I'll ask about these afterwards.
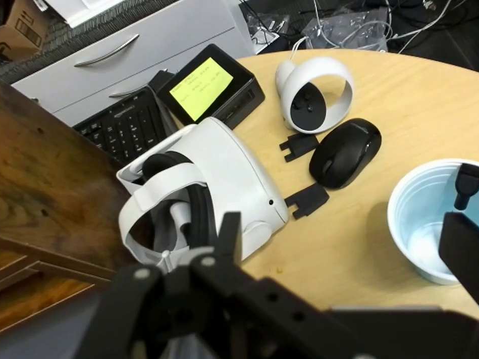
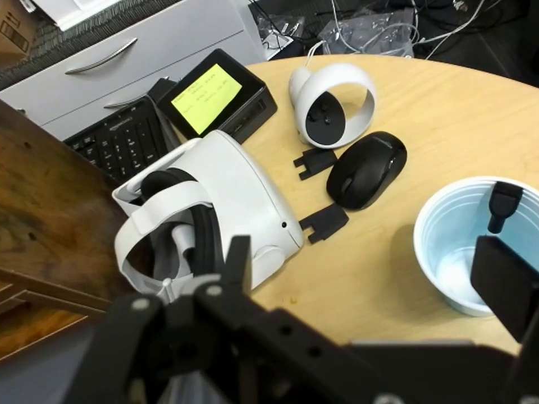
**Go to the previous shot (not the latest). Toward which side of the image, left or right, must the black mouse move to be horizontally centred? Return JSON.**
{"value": "left"}

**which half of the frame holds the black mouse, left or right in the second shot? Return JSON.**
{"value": "right"}

